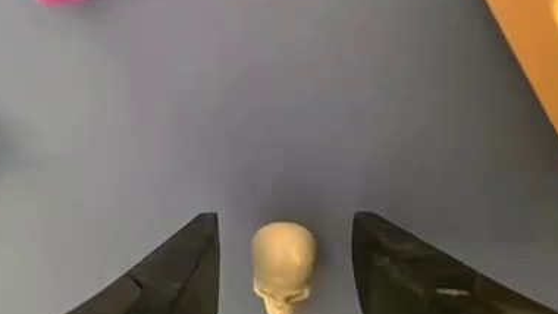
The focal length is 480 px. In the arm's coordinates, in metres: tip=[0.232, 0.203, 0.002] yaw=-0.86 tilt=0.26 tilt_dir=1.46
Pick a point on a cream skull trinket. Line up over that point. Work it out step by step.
Cream skull trinket: pixel (282, 273)
Going straight down, the gripper lands at: (291, 235)
Error right in the image: about -0.001 m
Error up in the image: about -0.007 m
Image right, in the arm's axes = (cos(yaw), sin(yaw)) = (cos(-0.86), sin(-0.86)) = (0.652, -0.758)
Image up, in the arm's axes = (-sin(yaw), cos(yaw)) = (0.758, 0.652)
Move = error right * image right + error up * image up = -0.001 * (0.652, -0.758) + (-0.007) * (0.758, 0.652) = (-0.006, -0.004) m
Goal = tip + move = (0.232, 0.203) + (-0.006, -0.004) = (0.226, 0.199) m
Distance to move = sqrt((-0.006)^2 + (-0.004)^2) = 0.007 m
Lined up before the move (within 0.02 m)? 0.007 < 0.02, so yes
